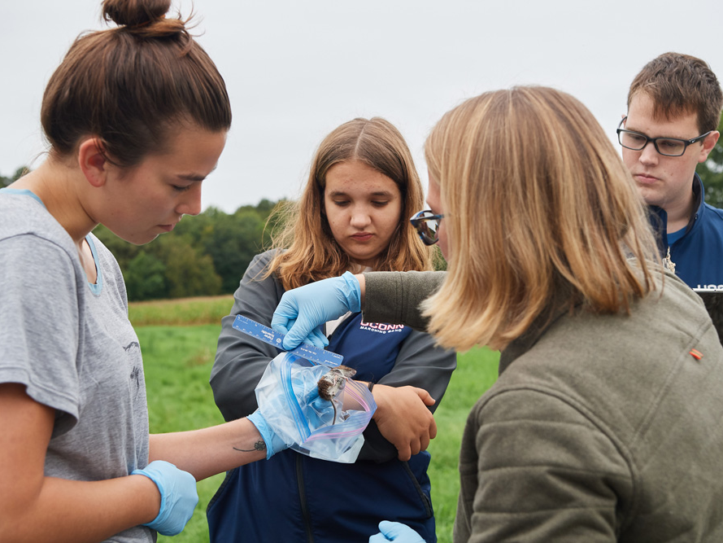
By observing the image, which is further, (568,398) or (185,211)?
(185,211)

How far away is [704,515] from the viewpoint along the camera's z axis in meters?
1.20

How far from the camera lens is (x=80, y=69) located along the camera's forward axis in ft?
4.88

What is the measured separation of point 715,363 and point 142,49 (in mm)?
1571

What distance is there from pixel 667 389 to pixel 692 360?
0.43ft

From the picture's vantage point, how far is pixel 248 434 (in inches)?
82.2

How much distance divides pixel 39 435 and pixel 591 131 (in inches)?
54.3

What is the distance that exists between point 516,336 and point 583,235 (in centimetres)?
28

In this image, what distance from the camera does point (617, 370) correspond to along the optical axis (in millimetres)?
1206

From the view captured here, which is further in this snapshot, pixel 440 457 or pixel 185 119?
pixel 440 457

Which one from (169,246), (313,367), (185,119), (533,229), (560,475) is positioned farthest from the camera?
(169,246)

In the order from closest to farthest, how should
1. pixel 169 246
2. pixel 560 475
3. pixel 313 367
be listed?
1. pixel 560 475
2. pixel 313 367
3. pixel 169 246

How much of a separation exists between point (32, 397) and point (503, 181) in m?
1.09

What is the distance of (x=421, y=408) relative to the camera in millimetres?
2114

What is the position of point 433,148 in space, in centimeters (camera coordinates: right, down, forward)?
(19, -32, 155)

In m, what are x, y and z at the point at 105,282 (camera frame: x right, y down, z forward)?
(-0.72, 0.03, 1.70)

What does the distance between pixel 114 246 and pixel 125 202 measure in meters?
21.7

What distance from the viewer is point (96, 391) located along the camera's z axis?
4.65 feet

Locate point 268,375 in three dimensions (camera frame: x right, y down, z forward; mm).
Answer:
(-340, 383, 2207)

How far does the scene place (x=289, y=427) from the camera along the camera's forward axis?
209cm

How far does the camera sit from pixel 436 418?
680cm

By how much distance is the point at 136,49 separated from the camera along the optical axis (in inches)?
59.9

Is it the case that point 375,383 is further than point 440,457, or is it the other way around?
point 440,457
